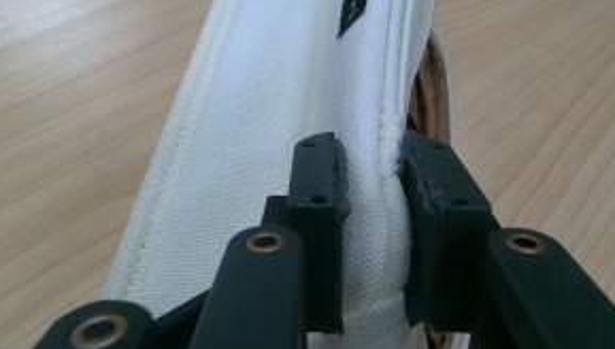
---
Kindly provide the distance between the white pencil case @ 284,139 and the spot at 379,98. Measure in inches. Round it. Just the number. 3
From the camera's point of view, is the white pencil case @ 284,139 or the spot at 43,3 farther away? spot at 43,3
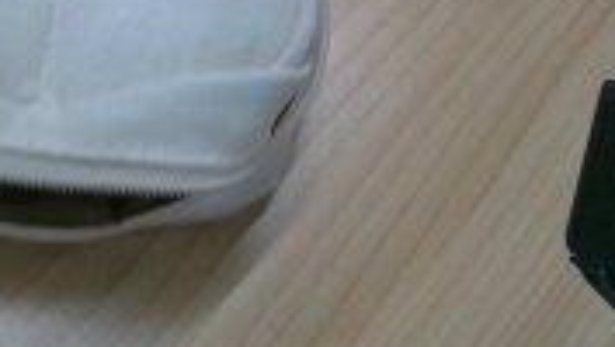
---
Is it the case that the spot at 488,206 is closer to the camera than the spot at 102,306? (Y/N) N
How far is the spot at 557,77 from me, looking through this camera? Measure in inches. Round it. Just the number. 8
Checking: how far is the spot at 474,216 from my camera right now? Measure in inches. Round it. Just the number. 7
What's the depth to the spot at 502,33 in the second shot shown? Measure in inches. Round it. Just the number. 9
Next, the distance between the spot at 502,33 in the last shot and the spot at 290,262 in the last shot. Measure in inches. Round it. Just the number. 4
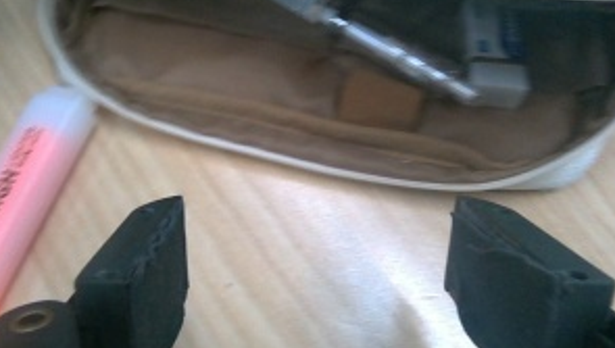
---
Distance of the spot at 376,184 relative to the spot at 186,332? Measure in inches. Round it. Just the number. 3
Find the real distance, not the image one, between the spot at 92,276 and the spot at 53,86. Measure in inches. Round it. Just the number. 5
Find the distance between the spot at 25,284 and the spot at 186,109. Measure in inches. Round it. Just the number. 3
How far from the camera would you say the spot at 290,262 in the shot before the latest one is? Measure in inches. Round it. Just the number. 7
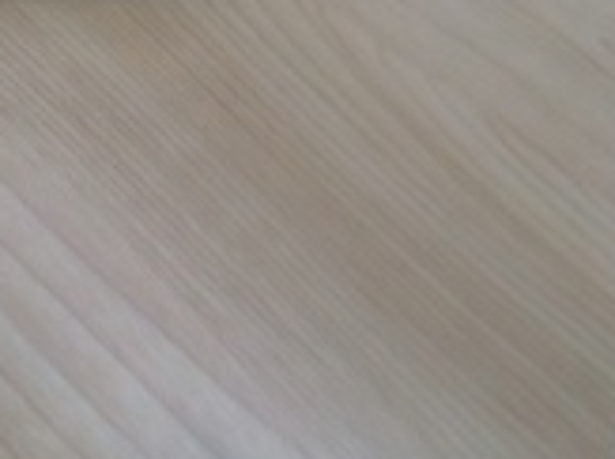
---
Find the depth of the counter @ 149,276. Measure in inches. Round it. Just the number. 7
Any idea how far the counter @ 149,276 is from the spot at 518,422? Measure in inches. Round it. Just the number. 3
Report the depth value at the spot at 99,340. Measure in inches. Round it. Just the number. 7
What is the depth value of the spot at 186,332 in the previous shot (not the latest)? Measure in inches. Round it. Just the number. 5
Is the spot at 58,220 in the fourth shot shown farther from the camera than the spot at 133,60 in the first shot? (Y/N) N
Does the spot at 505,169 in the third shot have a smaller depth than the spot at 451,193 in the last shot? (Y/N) Y
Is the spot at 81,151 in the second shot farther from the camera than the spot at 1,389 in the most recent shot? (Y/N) N
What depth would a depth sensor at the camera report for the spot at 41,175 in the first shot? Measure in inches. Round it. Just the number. 7
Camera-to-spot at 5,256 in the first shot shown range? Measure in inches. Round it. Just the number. 6
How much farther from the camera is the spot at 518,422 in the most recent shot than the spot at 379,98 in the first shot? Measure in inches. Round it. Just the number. 2
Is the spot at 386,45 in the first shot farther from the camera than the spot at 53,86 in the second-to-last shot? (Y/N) N
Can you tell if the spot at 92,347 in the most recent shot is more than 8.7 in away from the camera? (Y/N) N
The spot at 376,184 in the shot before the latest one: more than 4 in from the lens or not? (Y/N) Y
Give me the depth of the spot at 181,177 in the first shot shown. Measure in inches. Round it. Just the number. 7
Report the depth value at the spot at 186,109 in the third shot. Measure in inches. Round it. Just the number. 7
